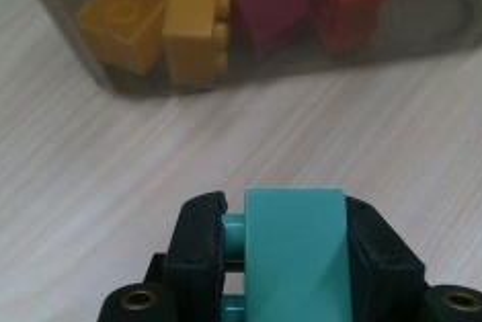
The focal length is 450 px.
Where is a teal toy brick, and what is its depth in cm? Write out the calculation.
Position in the image: (298, 271)
Edges: (247, 275), (347, 275)
Size in pixels = 347 - 247 = 100 px
True size: about 2.0 cm
Depth = focal length * true size / size in pixels = 450 * 2.0 / 100 = 9.0 cm
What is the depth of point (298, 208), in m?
0.09
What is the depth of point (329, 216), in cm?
9.3
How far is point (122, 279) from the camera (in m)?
0.17
